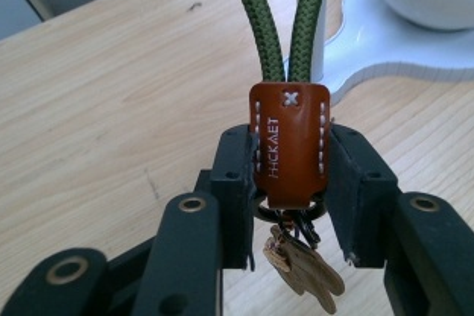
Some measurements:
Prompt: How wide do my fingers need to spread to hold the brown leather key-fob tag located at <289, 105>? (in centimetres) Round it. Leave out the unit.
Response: 2

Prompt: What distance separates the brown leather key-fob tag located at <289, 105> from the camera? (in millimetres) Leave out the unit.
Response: 87

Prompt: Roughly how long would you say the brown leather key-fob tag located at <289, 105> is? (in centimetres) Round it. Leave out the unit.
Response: 3

